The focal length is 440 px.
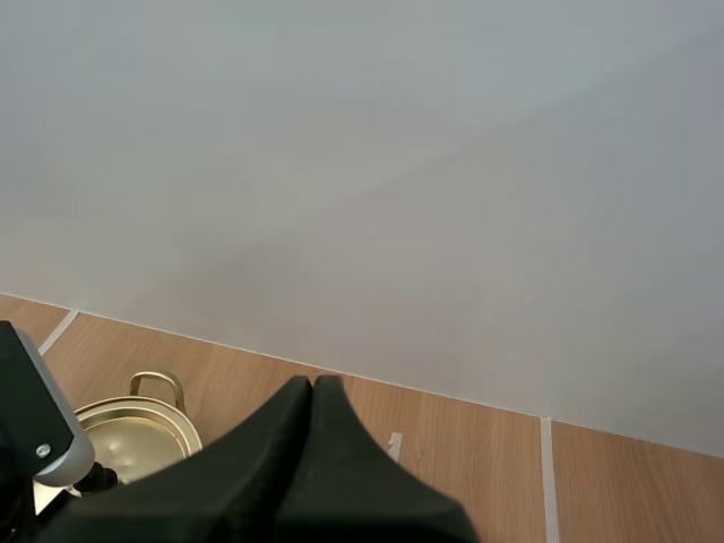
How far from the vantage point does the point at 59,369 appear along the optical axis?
524 mm

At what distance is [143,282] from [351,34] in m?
0.374

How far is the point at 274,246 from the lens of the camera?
1.342 feet

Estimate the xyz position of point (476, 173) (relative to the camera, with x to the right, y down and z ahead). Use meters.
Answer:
(0.079, -0.073, 0.311)

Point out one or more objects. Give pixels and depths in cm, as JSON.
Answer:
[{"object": "pot", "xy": [135, 428], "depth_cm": 41.0}]

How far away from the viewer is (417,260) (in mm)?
381

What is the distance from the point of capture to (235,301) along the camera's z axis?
486mm

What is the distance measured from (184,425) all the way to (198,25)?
1.095 feet

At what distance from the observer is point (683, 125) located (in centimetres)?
25.7

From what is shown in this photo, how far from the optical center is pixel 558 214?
12.52 inches

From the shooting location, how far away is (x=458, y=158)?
306mm

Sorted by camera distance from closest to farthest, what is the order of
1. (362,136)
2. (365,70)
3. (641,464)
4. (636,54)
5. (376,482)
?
(376,482)
(636,54)
(365,70)
(362,136)
(641,464)

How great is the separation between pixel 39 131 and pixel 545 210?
1.396 ft

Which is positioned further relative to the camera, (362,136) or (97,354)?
(97,354)

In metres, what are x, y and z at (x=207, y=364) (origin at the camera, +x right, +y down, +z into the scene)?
(-0.194, 0.110, 0.538)

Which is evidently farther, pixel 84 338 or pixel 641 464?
pixel 84 338

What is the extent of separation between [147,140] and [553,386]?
1.482 ft

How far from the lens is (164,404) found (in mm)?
418
